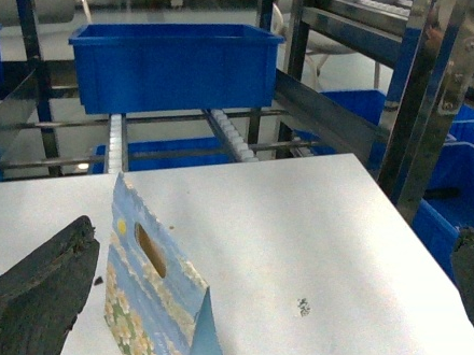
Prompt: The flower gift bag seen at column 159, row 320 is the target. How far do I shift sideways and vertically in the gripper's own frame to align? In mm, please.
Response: 64 to the left, 182 down

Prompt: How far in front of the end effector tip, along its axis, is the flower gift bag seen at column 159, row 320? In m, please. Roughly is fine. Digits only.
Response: 0.11

